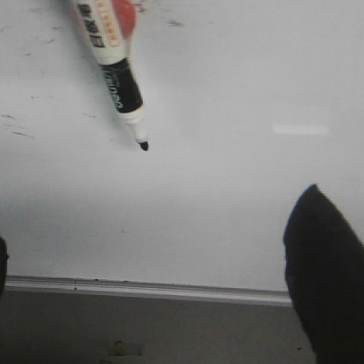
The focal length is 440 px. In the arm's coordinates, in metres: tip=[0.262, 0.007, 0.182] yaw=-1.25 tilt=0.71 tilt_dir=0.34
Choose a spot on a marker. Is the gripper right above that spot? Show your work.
Marker: pixel (108, 54)
Going straight down, the gripper lands at: (137, 292)
Offset right in the image ≈ -0.018 m
Offset up in the image ≈ 0.097 m
Image right, in the arm's axes = (cos(yaw), sin(yaw)) = (cos(-1.25), sin(-1.25)) = (0.315, -0.949)
Image up, in the arm's axes = (-sin(yaw), cos(yaw)) = (0.949, 0.315)
Move = offset right × image right + offset up × image up = -0.018 × (0.315, -0.949) + 0.097 × (0.949, 0.315) = (0.086, 0.048) m
New position = tip + move = (0.262, 0.007) + (0.086, 0.048) = (0.348, 0.055) m
Length of the move = √(0.086² + 0.048²) = 0.098 m
Lined up (within 0.02 m)? 0.098 ≥ 0.02, so no
